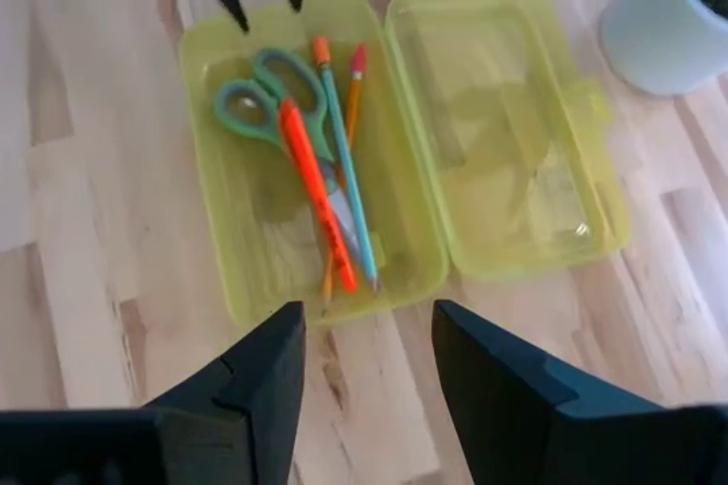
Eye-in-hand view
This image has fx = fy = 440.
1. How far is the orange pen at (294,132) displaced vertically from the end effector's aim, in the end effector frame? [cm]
up 2.2 centimeters
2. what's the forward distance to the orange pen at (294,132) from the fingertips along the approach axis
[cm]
20.8 centimeters
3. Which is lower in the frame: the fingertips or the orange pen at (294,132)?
the fingertips
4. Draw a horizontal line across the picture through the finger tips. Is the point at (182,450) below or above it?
below
